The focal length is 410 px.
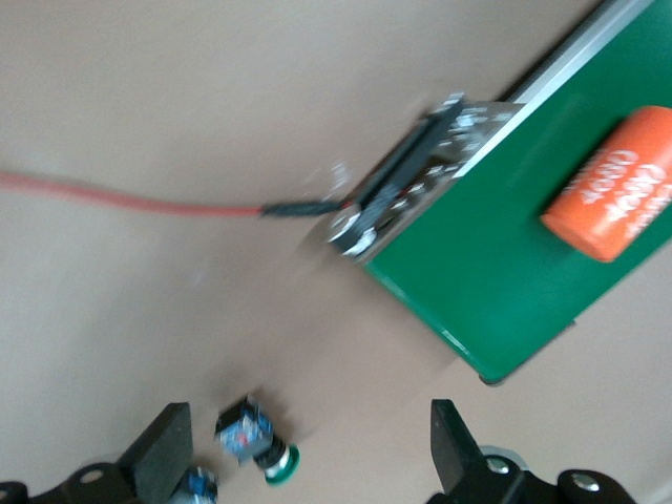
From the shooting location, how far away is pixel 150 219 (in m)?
0.287

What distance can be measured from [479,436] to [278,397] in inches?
8.65

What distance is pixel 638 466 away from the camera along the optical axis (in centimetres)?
49.0

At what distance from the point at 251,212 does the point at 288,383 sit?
0.523ft

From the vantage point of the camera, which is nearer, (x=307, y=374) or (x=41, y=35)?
(x=41, y=35)

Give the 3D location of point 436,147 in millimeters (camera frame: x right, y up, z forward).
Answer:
(61, 68, 255)

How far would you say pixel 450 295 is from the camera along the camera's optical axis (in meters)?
0.271

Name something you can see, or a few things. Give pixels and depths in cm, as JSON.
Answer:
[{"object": "green-capped button", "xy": [255, 440], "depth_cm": 34.1}]

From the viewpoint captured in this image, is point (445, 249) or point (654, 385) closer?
point (445, 249)

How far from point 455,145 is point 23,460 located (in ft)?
1.407

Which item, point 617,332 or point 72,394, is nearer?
point 72,394

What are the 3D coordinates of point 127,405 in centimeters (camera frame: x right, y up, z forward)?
(-17.9, -12.6, 34.2)

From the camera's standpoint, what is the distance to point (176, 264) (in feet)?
0.993

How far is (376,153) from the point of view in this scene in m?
0.295

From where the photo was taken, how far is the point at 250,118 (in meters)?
0.273

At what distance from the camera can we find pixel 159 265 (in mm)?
301

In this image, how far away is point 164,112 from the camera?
26.3 centimetres

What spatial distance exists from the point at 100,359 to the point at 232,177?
0.600 feet
